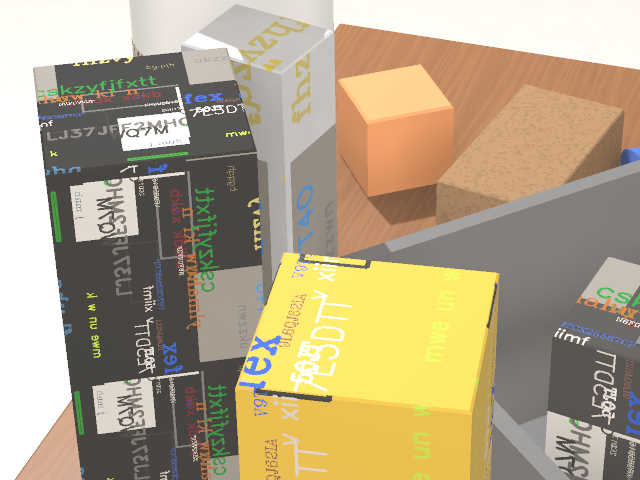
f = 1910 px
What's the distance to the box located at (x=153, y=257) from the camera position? Approx. 26.9 inches.
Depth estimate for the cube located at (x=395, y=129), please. Approx. 38.5 inches.
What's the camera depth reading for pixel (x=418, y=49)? Approx. 44.3 inches.
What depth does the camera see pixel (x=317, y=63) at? Approx. 29.2 inches.
